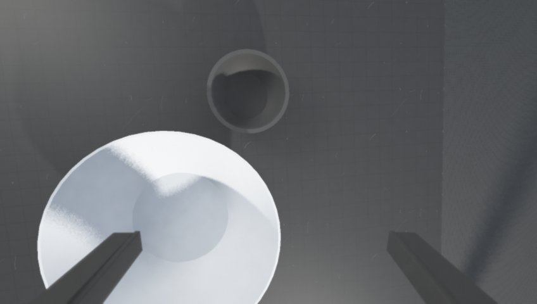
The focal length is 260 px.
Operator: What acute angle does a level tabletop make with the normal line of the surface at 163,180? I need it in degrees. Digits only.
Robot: 90
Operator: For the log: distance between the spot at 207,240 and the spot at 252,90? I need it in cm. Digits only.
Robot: 20
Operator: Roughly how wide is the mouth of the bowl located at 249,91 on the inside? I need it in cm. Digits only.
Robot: 8
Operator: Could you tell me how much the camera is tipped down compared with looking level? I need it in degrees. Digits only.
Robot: 79
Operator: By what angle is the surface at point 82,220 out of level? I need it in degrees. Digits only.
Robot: 58
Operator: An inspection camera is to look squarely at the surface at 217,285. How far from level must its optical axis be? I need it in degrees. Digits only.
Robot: 33
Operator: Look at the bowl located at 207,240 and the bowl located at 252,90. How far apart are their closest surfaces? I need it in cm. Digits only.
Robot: 3
